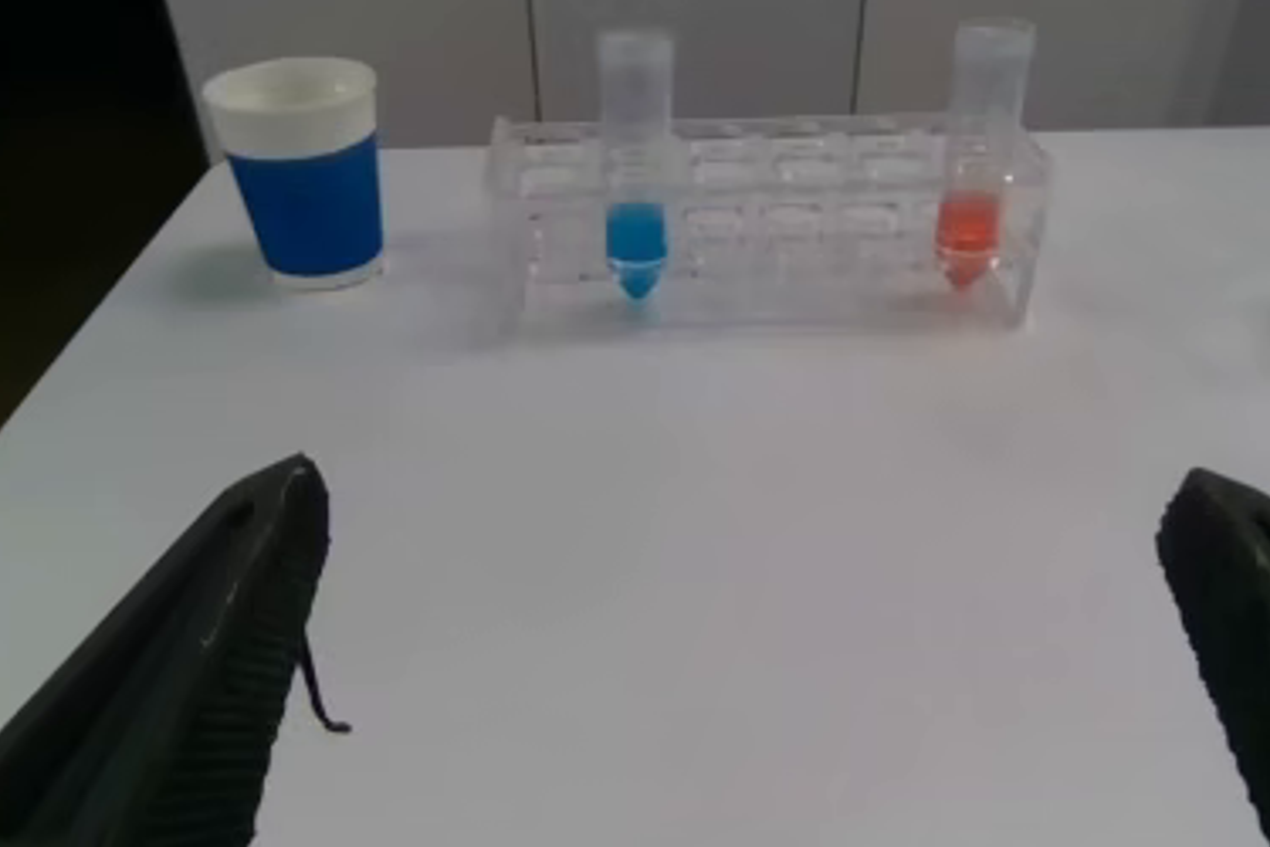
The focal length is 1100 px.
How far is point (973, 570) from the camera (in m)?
0.366
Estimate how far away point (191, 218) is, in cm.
60.1
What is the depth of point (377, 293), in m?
0.530
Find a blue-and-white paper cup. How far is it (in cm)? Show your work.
Position in the image: (326, 215)
Edge pixels: (288, 58), (299, 285)
Size in pixels = √((299 − 288)² + (285 − 58)²) = 227 px
Actual size ≈ 10.8 cm
Distance = focal length × actual size ÷ size in pixels = 1100 × 10.8 ÷ 227 = 52.3 cm
